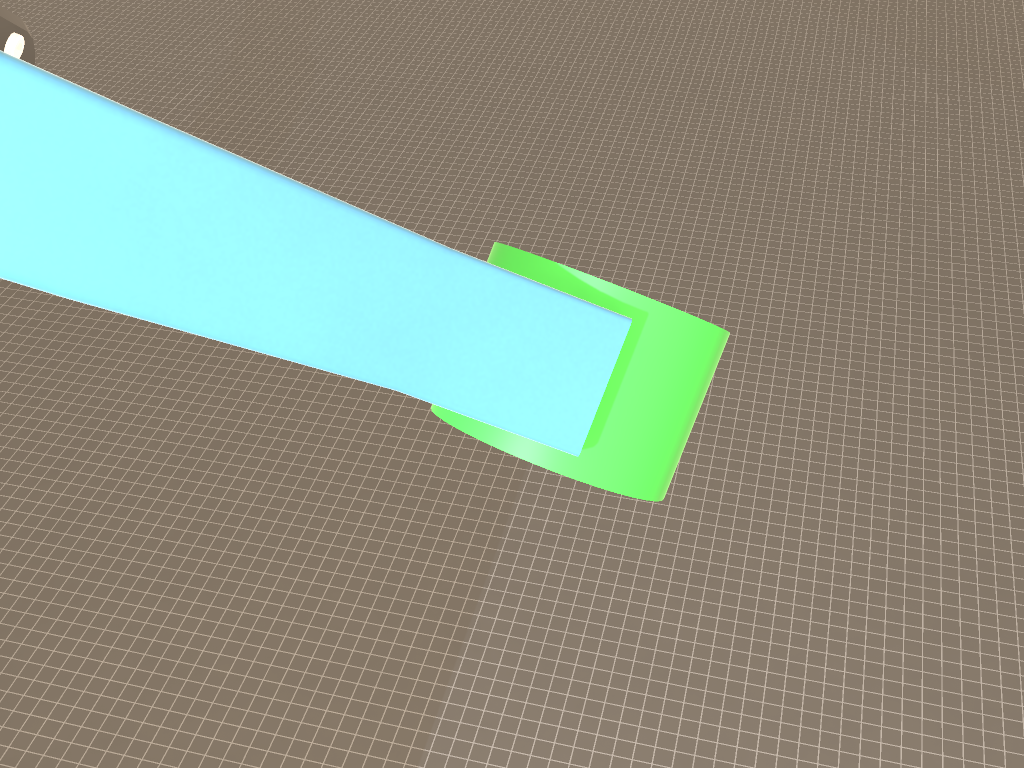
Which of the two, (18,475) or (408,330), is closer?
(408,330)

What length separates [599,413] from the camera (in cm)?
18.8

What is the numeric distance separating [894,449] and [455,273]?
4.746ft

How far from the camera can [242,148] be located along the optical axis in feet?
7.073

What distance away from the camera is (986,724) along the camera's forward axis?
4.015 ft

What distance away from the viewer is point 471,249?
1.897 m

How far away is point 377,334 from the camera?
173 mm

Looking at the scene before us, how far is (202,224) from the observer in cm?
15.8

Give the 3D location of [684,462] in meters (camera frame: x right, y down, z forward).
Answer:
(0.215, 0.098, 1.522)

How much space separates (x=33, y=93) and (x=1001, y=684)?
4.244ft

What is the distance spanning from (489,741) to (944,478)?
0.662 metres

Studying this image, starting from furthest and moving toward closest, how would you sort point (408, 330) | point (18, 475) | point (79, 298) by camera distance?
point (18, 475)
point (408, 330)
point (79, 298)

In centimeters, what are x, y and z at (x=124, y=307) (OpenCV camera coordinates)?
(-5.0, -1.0, 15.6)

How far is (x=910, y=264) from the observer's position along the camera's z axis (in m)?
1.845

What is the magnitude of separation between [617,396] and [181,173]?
0.073 m

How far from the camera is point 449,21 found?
2.558m

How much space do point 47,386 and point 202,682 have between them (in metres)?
0.578

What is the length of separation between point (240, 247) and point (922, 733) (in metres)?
1.203

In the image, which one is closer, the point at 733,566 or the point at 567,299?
the point at 567,299

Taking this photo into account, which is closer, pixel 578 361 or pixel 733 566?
pixel 578 361

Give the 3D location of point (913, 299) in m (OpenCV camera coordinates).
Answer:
(0.585, -0.123, 1.776)

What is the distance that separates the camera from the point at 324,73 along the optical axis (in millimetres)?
2379

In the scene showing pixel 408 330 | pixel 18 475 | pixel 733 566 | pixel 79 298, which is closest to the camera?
pixel 79 298
